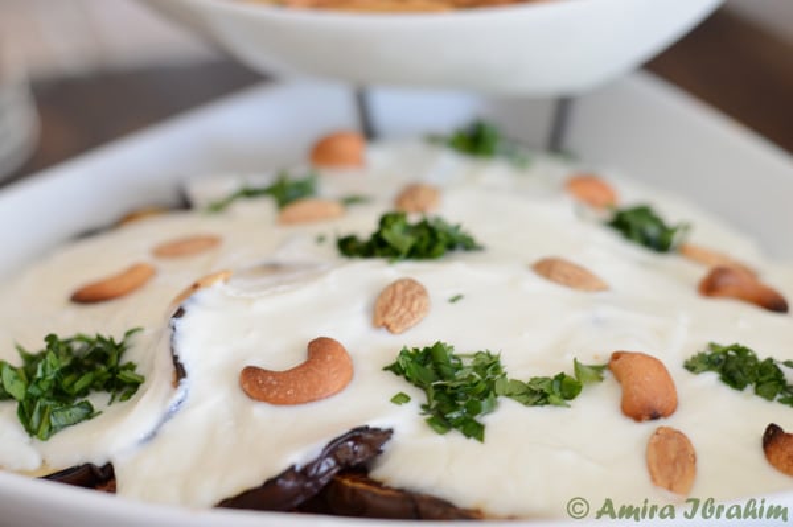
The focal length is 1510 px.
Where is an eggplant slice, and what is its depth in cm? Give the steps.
Location: (312, 472)
Edges: (218, 506), (390, 431)
Span in pixels = sqrt((390 - 218)^2 + (506 - 431)^2) = 188 px
Physical span: about 4.0 cm
Depth = focal length * physical span / span in pixels = 1510 * 4.0 / 188 = 32.1 cm
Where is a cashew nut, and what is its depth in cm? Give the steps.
Location: (302, 377)
Edges: (242, 390), (352, 362)
Span in pixels = sqrt((352 - 242)^2 + (390 - 362)^2) = 114 px
Physical span: about 2.5 cm
Depth = focal length * physical span / span in pixels = 1510 * 2.5 / 114 = 33.1 cm
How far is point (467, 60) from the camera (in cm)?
42.9
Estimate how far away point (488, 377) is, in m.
0.340
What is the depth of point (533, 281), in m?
0.377
